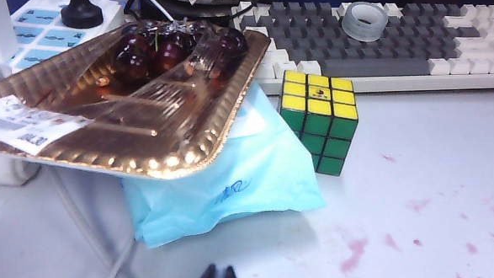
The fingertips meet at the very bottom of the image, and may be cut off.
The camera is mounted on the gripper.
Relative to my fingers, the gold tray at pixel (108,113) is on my left.
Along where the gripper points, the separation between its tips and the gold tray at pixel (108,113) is 4.0 inches.
